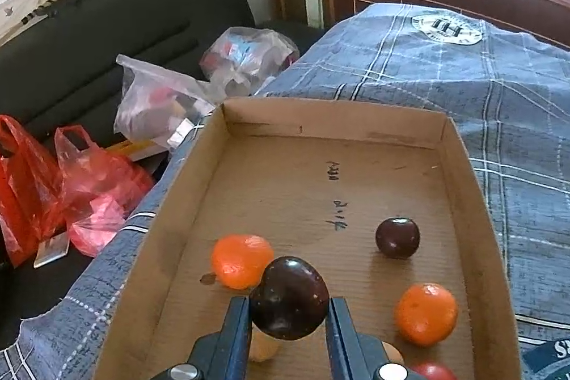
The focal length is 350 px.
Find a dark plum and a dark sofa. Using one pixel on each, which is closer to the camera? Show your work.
Dark plum: pixel (290, 299), depth ≈ 10.9 cm
Dark sofa: pixel (77, 71), depth ≈ 78.9 cm
Depths: 10.9 < 78.9
Answer: dark plum
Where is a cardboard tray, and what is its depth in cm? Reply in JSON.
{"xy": [475, 198], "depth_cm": 21.5}
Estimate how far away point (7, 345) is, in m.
0.538
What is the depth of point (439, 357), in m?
0.173
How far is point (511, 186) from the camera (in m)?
0.258
